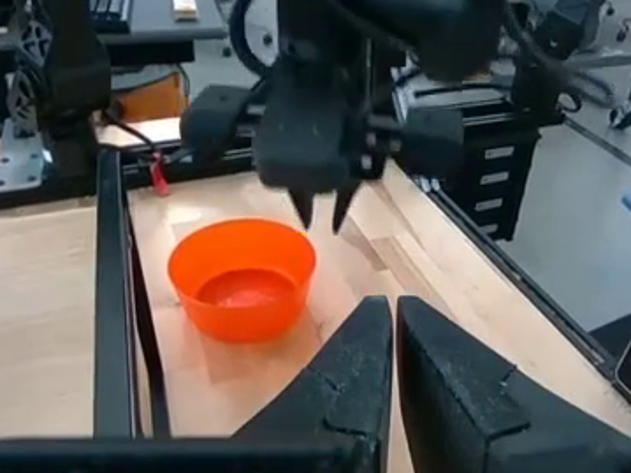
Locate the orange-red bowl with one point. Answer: (241, 280)
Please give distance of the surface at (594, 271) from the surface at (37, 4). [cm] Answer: 192.5cm
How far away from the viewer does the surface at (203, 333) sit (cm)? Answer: 45.8cm
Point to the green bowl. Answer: not in this picture
